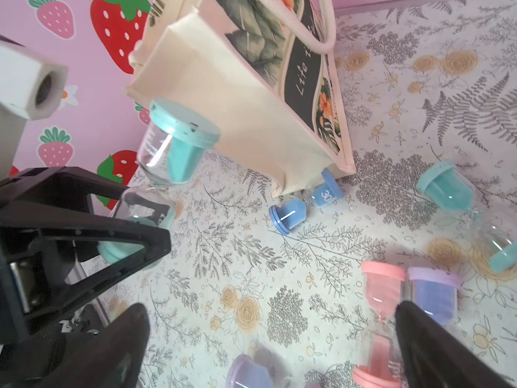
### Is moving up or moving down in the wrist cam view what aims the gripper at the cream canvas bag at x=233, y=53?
Up in the wrist-cam view.

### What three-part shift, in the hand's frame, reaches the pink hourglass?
Go 9.5 cm to the right, 15.9 cm down and 6.6 cm forward.

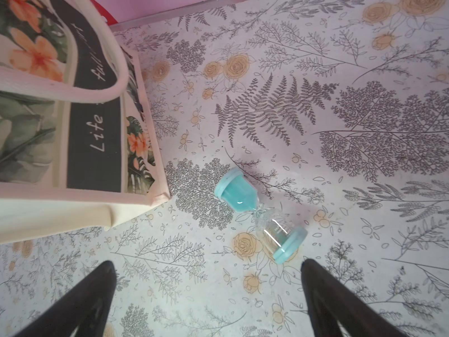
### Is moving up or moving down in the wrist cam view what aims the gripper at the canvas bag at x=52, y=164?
Up in the wrist-cam view.

